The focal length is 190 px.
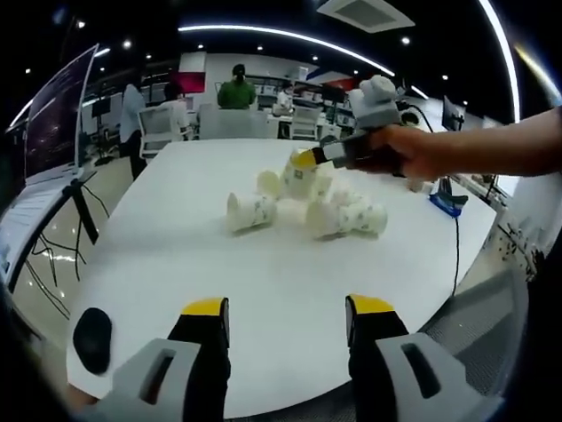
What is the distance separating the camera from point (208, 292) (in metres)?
0.240

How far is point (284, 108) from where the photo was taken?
3549 millimetres

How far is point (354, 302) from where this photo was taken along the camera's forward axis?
0.089m

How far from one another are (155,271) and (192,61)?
15.751 feet

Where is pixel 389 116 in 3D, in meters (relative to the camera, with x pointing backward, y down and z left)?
(-0.197, -0.126, -0.143)

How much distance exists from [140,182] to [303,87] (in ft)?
17.905

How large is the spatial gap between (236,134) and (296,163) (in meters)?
0.923

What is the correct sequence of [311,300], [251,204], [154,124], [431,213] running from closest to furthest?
[311,300] < [251,204] < [431,213] < [154,124]

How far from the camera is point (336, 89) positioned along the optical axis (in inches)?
136.48

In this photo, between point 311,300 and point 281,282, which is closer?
point 311,300

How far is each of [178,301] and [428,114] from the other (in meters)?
6.751

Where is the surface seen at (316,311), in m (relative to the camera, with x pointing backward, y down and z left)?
(-0.234, 0.140, -0.049)

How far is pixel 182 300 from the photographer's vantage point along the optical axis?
0.717 feet

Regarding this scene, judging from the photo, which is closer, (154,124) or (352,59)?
(154,124)

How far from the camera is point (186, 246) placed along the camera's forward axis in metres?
0.308

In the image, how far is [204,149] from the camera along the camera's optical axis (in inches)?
32.92

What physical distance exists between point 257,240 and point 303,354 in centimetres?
22.0

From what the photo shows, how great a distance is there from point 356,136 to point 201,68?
15.513ft

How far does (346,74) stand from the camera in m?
4.669

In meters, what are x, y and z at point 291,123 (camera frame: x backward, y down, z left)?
(-2.849, -1.423, -0.168)

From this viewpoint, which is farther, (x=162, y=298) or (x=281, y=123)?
(x=281, y=123)

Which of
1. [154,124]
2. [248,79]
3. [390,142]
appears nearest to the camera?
[390,142]

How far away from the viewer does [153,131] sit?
1429 mm
